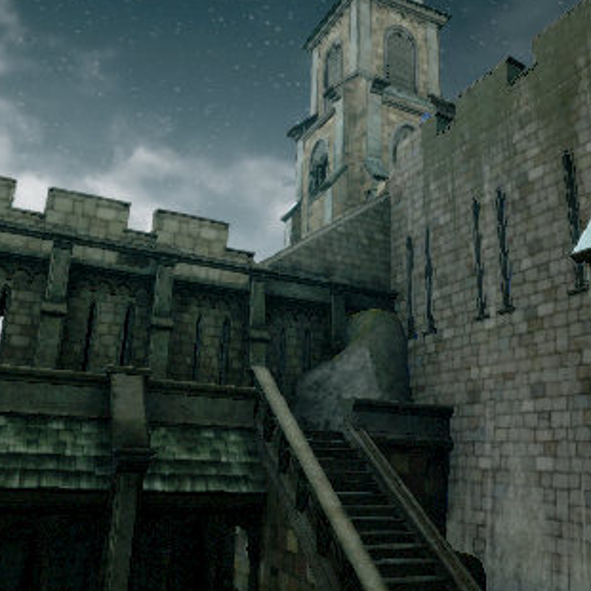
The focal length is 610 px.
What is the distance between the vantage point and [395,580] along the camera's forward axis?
36.4 feet

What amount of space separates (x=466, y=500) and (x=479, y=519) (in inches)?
25.8

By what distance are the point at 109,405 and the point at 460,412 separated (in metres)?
9.23

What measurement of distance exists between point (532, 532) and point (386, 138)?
61.0 ft

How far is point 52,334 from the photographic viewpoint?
15410 millimetres

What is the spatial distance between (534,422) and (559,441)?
0.83 metres

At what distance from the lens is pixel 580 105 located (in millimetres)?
14821

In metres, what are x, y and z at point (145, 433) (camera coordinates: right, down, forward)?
(-2.95, 2.70, 12.03)

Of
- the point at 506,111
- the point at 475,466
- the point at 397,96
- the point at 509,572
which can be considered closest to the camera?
the point at 509,572

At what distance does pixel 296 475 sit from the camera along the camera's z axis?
12.1 m

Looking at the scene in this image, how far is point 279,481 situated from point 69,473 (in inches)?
163

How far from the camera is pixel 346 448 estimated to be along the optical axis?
14.7 m

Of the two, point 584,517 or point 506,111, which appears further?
point 506,111

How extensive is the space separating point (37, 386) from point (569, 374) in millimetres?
11532

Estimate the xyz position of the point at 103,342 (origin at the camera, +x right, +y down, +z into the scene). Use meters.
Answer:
(-5.20, 1.25, 16.48)

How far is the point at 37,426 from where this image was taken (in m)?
12.1

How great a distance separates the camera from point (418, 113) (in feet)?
93.8

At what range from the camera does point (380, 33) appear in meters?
30.0

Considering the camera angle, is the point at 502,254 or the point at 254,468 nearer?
the point at 254,468

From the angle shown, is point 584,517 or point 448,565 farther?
point 584,517

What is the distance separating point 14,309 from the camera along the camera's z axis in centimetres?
1568

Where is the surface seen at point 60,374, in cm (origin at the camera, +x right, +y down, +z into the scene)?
(-493, 164, 1270)

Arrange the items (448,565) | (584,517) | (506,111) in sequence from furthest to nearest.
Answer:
(506,111)
(584,517)
(448,565)
